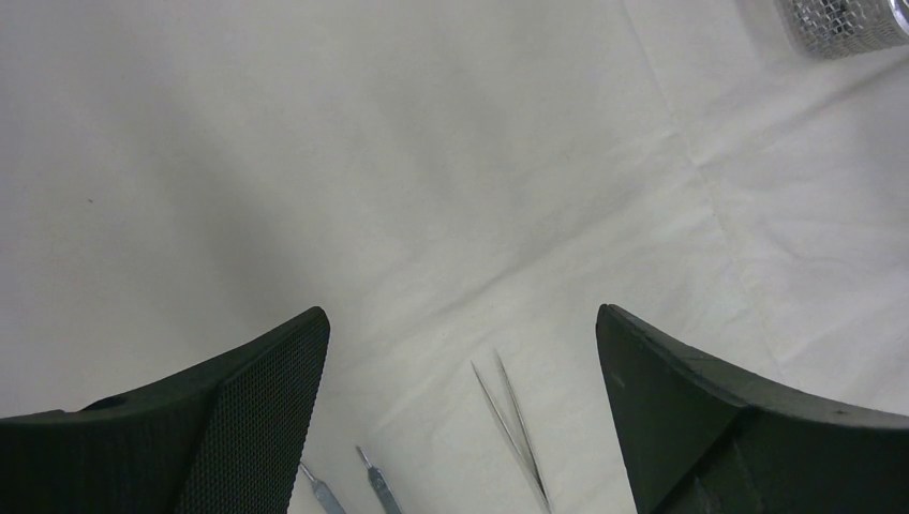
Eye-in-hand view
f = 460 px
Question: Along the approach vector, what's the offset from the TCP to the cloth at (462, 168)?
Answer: 0.155 m

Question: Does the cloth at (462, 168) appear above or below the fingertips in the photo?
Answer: above

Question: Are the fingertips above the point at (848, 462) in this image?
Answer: yes

